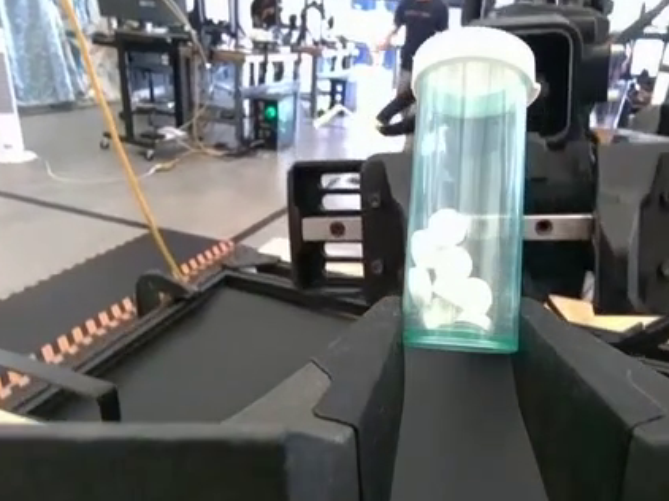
Q1. Any idea how wide the medicine bottle is?
A1. Approximately 2.2 centimetres.

Q2. What is the real-world size of the medicine bottle at its longest?
A2. around 6.5 centimetres

Q3. Compute the depth of the medicine bottle in camera coordinates.
A3. Roughly 10.5 centimetres.

